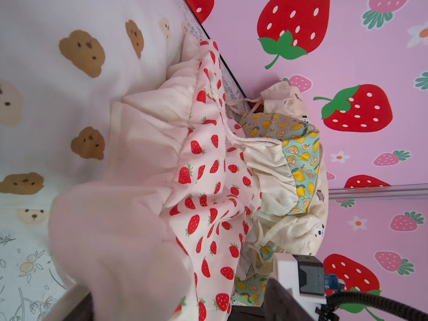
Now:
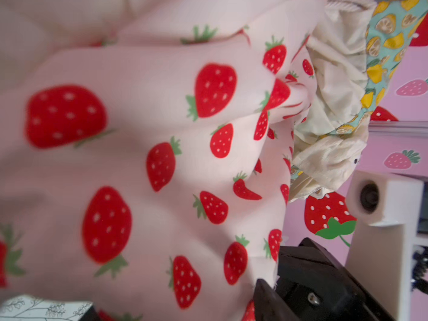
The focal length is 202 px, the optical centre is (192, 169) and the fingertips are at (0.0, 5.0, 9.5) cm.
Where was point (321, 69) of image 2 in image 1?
[260, 178]
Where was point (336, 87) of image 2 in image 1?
[272, 187]
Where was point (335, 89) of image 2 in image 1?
[272, 189]
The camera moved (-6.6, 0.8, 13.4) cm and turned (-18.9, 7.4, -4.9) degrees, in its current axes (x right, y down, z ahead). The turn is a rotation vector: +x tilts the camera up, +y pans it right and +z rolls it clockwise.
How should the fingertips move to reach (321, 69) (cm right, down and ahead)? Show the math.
In image 1: (260, 178)
Lens distortion: small
Without the rotation = (260, 178) rotated by (18.9, -7.4, 4.9) degrees = (236, 115)
Disparity in x = 236 - 321 = -85 px
Pixels from centre = 236 - 192 = 44 px
Depth = (focal length * move right - pixels from centre * move ahead) / disparity = (202 * (-6.6) - 44 * 13.4) / (-85) = (-1333.2 - 589.6) / (-85) = -1922.8 / (-85) = 22.6 cm
Right of the camera ≈ 14.6 cm
Down from the camera ≈ -10.5 cm
Offset = (right, down, depth) - fingertips = (14.6, -10.5, 22.6) - (0.0, 5.0, 9.5) = (14.6, -15.5, 13.1) cm
Between the fingers? no
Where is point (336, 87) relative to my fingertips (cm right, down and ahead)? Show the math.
In image 1: (272, 187)
Lens distortion: small
Without the rotation = (272, 187) rotated by (18.9, -7.4, 4.9) degrees = (245, 126)
Disparity in x = 245 - 336 = -91 px
Pixels from centre = 245 - 192 = 53 px
Depth = (focal length * move right - pixels from centre * move ahead) / disparity = (202 * (-6.6) - 53 * 13.4) / (-91) = (-1333.2 - 710.2) / (-91) = -2043.4 / (-91) = 22.5 cm
Right of the camera ≈ 16.1 cm
Down from the camera ≈ -8.6 cm
Offset = (right, down, depth) - fingertips = (16.1, -8.6, 22.5) - (0.0, 5.0, 9.5) = (16.1, -13.6, 13.0) cm
Between the fingers? no
